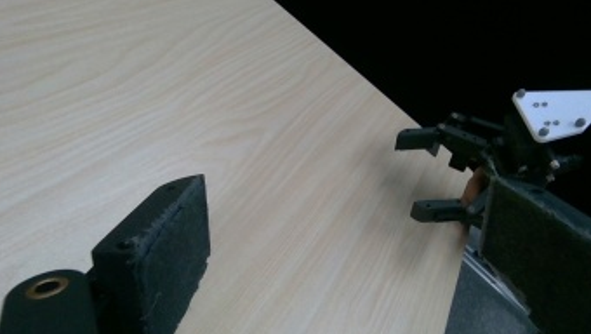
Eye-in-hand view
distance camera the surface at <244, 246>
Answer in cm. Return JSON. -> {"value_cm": 27.4}
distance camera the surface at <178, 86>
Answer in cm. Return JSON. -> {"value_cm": 34.5}
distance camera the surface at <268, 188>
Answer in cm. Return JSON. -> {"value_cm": 31.9}
